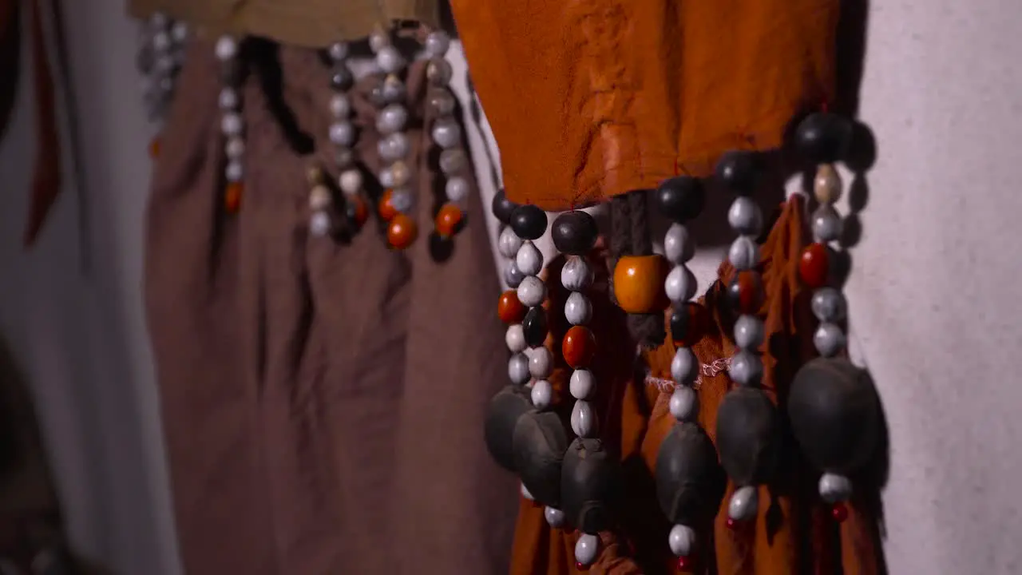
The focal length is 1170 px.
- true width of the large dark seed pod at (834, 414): 3.7 cm.
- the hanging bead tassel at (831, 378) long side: 16.8 cm.
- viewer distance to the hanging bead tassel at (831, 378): 47.9 cm.
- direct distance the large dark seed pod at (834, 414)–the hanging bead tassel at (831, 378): 1.5 cm.
